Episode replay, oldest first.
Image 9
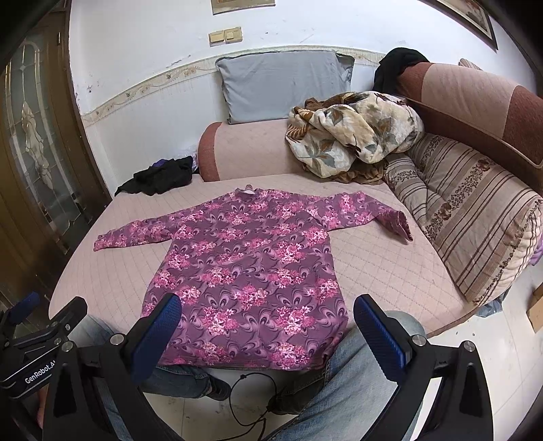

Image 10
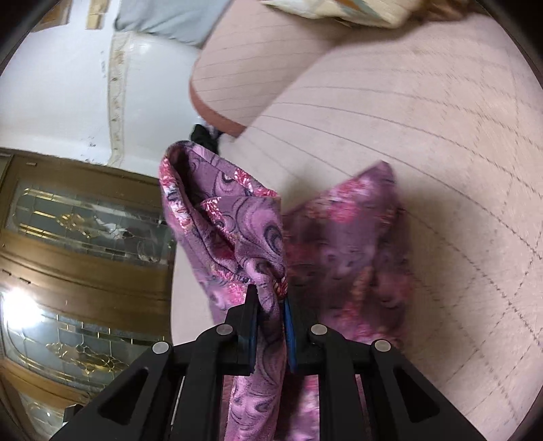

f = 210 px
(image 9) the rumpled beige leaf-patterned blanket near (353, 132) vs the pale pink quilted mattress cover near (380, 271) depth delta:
18.5 centimeters
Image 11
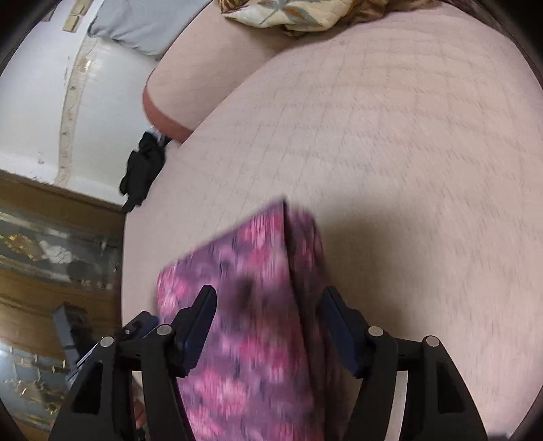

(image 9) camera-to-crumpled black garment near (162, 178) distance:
80.4 centimeters
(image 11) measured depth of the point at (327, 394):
11.2 centimeters
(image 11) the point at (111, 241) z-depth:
100.8 centimeters
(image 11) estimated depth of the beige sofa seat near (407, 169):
12.3 centimeters
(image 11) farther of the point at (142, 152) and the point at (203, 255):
the point at (142, 152)
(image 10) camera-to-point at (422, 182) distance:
11.3 centimeters
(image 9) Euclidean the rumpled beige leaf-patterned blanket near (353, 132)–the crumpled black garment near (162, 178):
78.1 centimeters
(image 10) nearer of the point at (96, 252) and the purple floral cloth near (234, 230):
the purple floral cloth near (234, 230)
